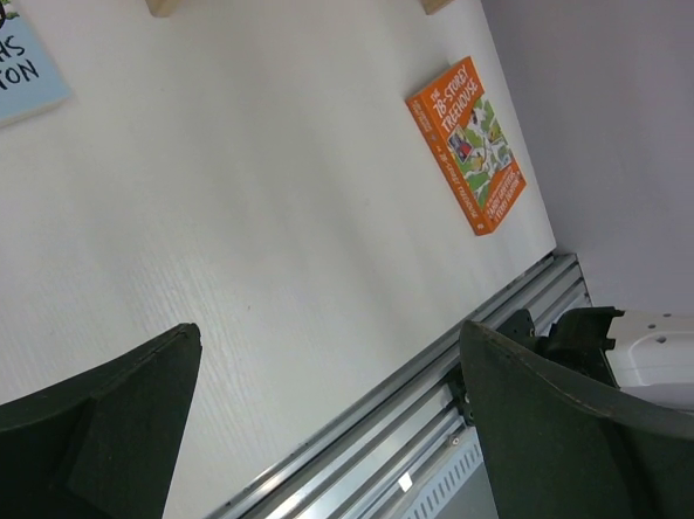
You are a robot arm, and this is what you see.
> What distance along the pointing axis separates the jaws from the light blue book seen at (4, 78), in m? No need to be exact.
Roughly 0.18 m.
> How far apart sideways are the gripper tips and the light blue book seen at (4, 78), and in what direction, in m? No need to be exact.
Approximately 0.19 m to the left.
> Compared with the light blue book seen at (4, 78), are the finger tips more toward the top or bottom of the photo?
The finger tips are closer to the bottom edge than the light blue book seen at (4, 78).
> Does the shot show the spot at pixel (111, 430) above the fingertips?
No.
